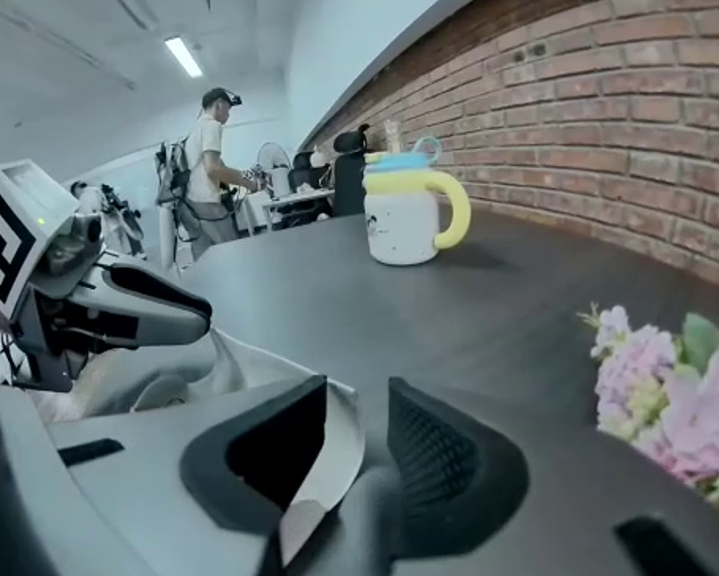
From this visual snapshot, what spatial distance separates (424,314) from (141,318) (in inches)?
9.68

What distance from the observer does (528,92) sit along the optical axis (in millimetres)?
448

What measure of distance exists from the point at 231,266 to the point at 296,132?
3688 mm

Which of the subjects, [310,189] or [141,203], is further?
[141,203]

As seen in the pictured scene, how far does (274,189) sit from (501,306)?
7.334 ft

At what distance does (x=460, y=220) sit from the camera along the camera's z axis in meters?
0.292

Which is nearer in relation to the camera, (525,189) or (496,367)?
(496,367)

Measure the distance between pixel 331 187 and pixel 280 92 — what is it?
10.318 feet

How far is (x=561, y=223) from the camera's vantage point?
517 mm

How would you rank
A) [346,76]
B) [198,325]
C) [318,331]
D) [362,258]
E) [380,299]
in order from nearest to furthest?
[198,325] < [318,331] < [380,299] < [362,258] < [346,76]

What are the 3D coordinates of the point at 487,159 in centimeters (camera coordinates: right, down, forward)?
(43.1, -42.0, 67.5)

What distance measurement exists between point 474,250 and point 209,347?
410 mm

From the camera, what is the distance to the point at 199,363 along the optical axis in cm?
21.1

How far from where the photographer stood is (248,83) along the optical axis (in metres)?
3.059

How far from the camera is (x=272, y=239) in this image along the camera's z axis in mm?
633

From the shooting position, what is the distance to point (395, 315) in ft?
0.835

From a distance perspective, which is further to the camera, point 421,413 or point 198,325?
point 198,325

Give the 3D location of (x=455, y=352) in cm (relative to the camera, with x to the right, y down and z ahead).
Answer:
(8.2, 5.5, 19.6)

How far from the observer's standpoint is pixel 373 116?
49.96 inches

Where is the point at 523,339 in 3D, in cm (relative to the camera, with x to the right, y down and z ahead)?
(14.7, 4.8, 19.2)

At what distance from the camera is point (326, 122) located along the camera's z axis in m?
2.127

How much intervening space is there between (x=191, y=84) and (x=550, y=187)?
5181 mm

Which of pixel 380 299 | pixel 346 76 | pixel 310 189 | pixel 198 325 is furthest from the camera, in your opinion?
pixel 310 189
